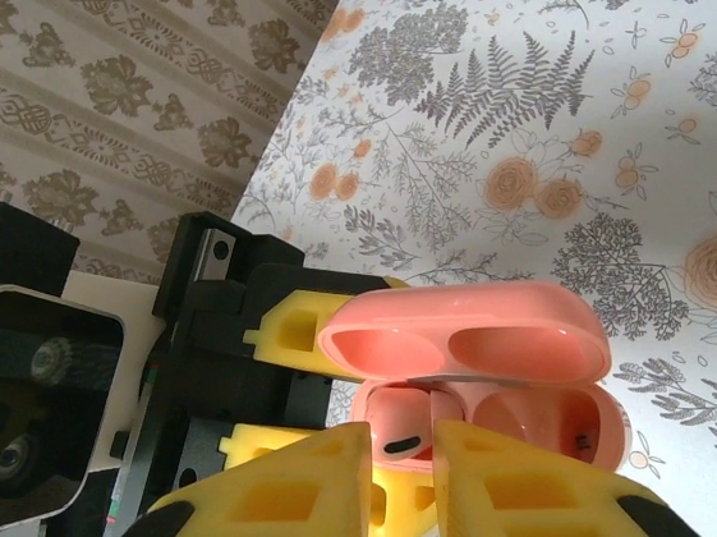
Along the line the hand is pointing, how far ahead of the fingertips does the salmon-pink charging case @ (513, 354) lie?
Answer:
about 12 millimeters
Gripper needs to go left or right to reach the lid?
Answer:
right
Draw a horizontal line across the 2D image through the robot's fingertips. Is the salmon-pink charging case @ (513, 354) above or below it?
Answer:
above
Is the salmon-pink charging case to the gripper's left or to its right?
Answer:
right
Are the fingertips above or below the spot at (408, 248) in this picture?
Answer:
below
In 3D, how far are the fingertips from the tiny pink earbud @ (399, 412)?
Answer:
about 14 millimeters
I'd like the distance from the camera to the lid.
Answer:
about 99 millimeters
